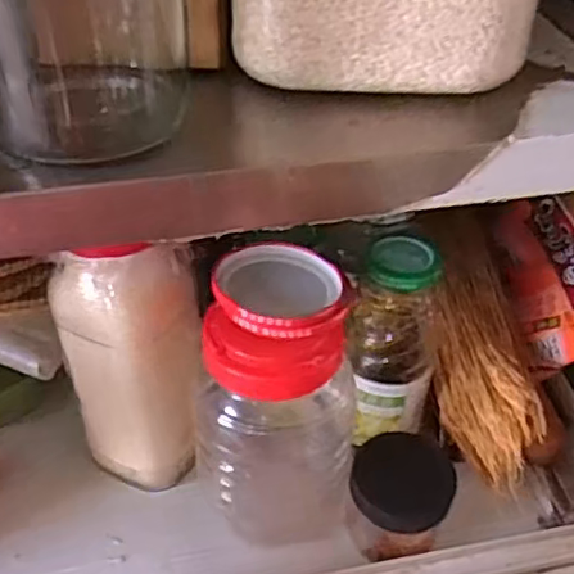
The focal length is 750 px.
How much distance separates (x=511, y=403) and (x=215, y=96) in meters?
0.256

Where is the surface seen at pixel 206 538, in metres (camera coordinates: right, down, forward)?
(-0.053, 0.164, 0.475)

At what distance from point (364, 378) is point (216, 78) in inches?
8.24

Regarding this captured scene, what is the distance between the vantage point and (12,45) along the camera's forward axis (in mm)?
294

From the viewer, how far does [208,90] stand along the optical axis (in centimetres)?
38.8

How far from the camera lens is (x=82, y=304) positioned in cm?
41.8

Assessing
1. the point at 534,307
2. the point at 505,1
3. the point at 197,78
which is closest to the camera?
the point at 505,1

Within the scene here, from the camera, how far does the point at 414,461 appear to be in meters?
0.452

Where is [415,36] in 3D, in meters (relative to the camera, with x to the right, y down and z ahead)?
(0.057, -0.111, 0.342)

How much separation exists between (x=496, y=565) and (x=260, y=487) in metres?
0.158

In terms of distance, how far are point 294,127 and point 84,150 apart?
115mm

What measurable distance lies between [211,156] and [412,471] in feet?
0.724

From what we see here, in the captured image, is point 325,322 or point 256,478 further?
point 256,478

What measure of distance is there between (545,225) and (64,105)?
0.358m

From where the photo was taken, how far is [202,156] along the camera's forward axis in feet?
1.305

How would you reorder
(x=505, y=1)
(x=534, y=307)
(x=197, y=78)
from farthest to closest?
(x=534, y=307)
(x=197, y=78)
(x=505, y=1)

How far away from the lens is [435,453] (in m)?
0.458

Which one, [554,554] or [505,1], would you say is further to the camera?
[554,554]

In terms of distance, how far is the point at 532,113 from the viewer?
36.7 cm

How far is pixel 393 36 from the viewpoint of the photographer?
342 mm

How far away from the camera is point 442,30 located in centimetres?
34.0

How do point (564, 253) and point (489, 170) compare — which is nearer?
point (489, 170)

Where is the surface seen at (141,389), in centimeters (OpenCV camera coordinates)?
(-8.7, 6.2, 44.5)
